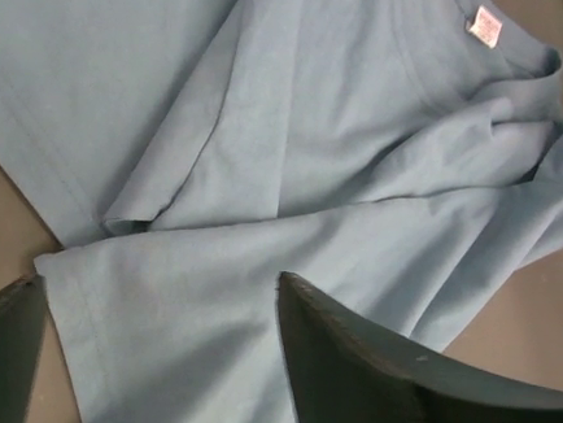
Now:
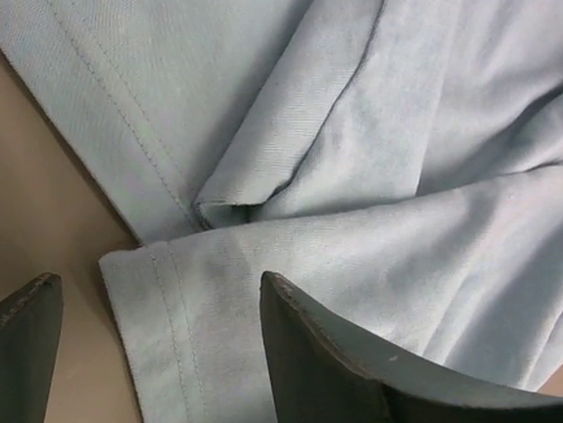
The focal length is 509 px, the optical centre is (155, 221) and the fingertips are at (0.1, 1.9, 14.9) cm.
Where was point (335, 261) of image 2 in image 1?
[205, 261]
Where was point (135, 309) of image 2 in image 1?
[61, 295]
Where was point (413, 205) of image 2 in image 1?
[270, 224]
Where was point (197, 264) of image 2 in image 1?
[103, 262]
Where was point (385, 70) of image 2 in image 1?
[236, 128]
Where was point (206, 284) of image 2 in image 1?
[110, 277]
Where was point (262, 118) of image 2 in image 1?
[148, 162]
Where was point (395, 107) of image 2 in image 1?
[248, 153]
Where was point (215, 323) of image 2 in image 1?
[120, 307]
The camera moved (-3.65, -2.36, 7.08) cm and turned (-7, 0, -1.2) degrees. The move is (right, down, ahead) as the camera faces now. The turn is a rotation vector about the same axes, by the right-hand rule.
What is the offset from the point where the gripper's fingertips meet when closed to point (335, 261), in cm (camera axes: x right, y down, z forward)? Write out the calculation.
In image 1: (205, 261)
Lens distortion: small
Without the rotation = (205, 261) rotated by (7, 0, 1.2) degrees = (205, 200)
Shift in x = 205 - 335 = -130 px
Pixels from centre = 205 - 155 = 50 px
Depth = (focal length × move right - pixels from centre × move ahead) / shift = (509 × (-3.65) - 50 × 7.08) / (-130) = (-1857.85 - 354) / (-130) = -2211.85 / (-130) = 17.0 cm
Right of the camera = (x - centre x) × depth / focal length = (335 - 155) × 17.0 / 509 = 6.0 cm
Down from the camera = (y - centre y) × depth / focal length = (261 - 221) × 17.0 / 509 = 1.3 cm
From the fingertips = (right, down, depth) - fingertips = (6.0, 1.3, 17.0) - (0.1, 1.9, 14.9) = (5.9, -0.6, 2.1) cm
Between the fingers? no
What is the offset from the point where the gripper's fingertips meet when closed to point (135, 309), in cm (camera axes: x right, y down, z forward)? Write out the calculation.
In image 1: (61, 295)
Lens distortion: small
Without the rotation = (61, 295) rotated by (7, 0, 1.2) degrees = (61, 230)
Shift in y = 230 - 309 = -79 px
Pixels from centre = 230 - 221 = 9 px
Depth = (focal length × move down - pixels from centre × move ahead) / shift = (509 × (-2.36) - 9 × 7.08) / (-79) = (-1201.24 - 63.72) / (-79) = -1264.96 / (-79) = 16.0 cm
Right of the camera = (x - centre x) × depth / focal length = (135 - 155) × 16.0 / 509 = -0.6 cm
Down from the camera = (y - centre y) × depth / focal length = (309 - 221) × 16.0 / 509 = 2.8 cm
From the fingertips = (right, down, depth) - fingertips = (-0.6, 2.8, 16.0) - (0.1, 1.9, 14.9) = (-0.7, 0.9, 1.1) cm
Between the fingers? maybe
